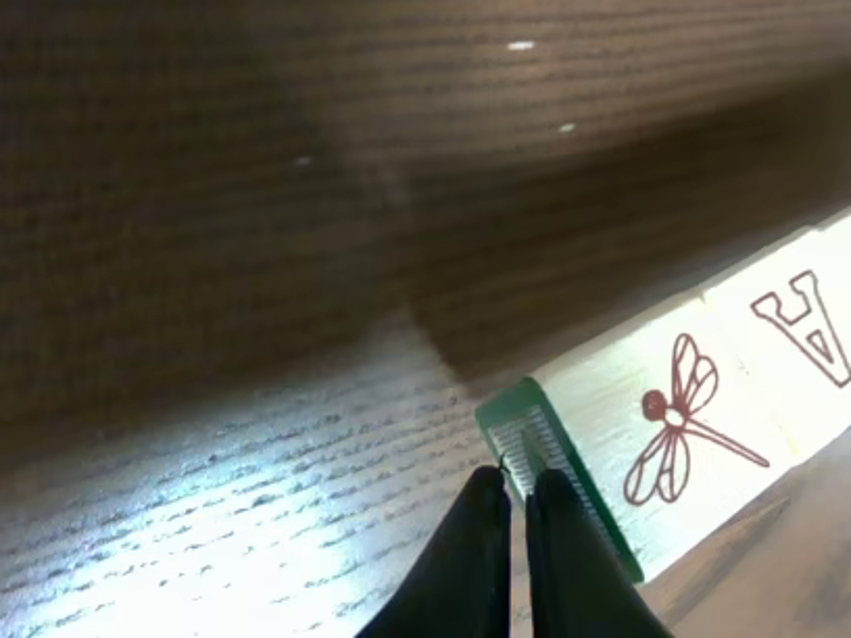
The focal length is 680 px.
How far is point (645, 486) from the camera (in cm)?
9.3
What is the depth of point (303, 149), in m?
0.105
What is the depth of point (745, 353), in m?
0.105
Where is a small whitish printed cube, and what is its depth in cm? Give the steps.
Position in the image: (678, 443)
Opposite edges: (615, 331), (723, 522)
Size in the image = √((723 − 615)² + (522 − 331)²) = 219 px
Actual size ≈ 3.1 cm
Depth = focal length × actual size / size in the image = 680 × 3.1 / 219 = 9.6 cm
